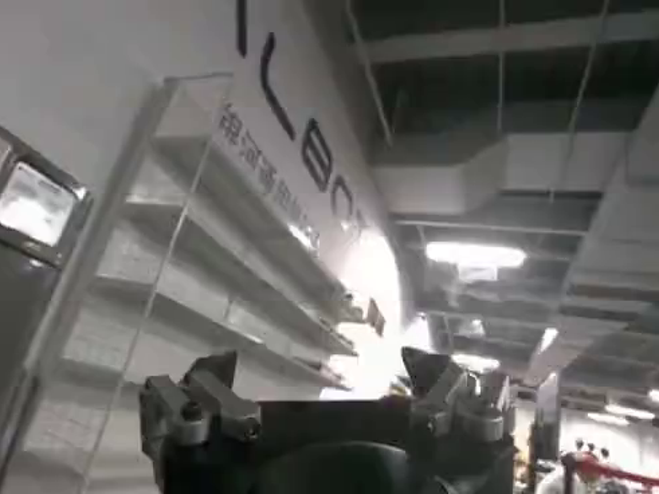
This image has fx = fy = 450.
I need to know which of the point at (79, 91) and the point at (265, 324) is farther from the camera.
The point at (265, 324)
Find the distance between the point at (28, 30) and the camera. A rough figure will do.
About 1.3 metres
Tell me the distance from the camera to the point at (270, 23). A rough figure will do.
About 2.6 metres
What is the Euclidean distance between the point at (28, 30) and the point at (270, 23)? A rough figure will do.
About 1.6 metres
